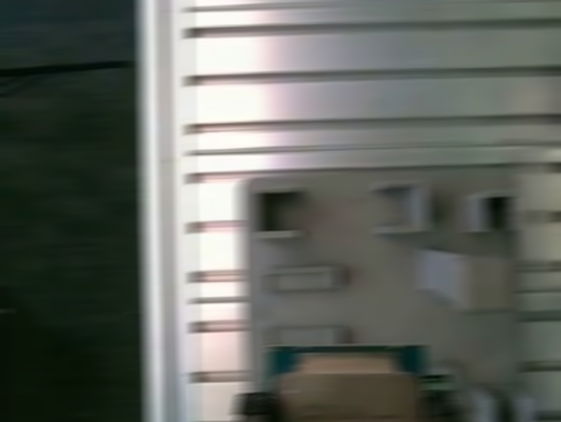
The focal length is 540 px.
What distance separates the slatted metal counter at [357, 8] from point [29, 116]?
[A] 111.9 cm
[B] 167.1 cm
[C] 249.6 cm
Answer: A
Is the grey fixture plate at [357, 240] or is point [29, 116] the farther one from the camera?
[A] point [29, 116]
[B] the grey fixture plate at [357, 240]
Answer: A
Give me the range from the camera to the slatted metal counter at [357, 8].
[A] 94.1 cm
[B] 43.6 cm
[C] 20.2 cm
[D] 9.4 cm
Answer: B
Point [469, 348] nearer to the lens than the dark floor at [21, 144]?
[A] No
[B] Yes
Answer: B
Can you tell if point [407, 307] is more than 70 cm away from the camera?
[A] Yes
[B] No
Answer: B
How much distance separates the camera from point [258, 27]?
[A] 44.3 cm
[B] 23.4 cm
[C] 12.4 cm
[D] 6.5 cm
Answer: A
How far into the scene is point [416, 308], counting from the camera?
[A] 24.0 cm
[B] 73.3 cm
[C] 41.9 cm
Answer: C
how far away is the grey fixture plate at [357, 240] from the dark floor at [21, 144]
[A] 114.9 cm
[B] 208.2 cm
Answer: A
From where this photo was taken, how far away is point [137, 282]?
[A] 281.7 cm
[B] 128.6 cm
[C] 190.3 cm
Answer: B
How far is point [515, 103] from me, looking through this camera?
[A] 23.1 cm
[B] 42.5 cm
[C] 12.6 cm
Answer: B
